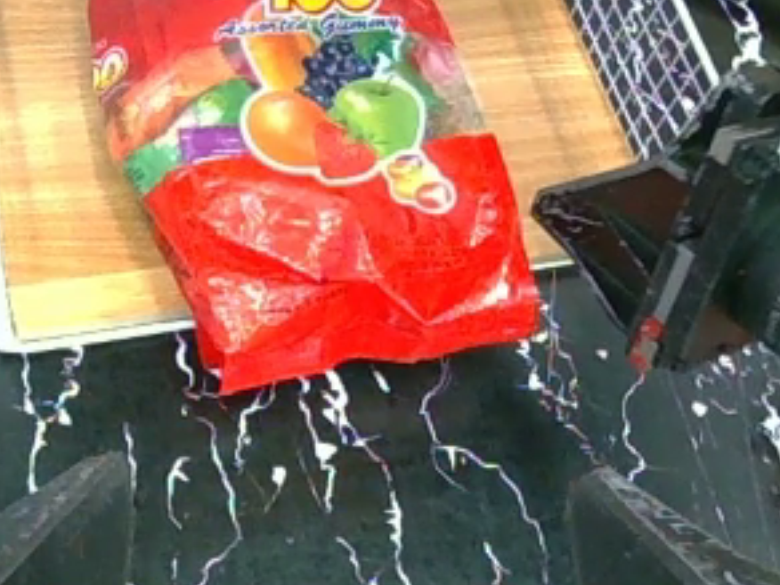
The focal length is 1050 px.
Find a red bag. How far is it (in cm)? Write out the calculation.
Pixel: (300, 142)
Edges: (143, 194), (480, 120)
Apparent span = √((480 − 143)² + (194 − 120)²) = 345 px
Physical span ≈ 13.3 cm
Distance = focal length × physical span / apparent span = 1050 × 13.3 / 345 = 40.5 cm
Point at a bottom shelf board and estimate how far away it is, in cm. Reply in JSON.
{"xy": [81, 260], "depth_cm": 40.9}
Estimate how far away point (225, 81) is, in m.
0.388
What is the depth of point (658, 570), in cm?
11.2
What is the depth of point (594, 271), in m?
0.396
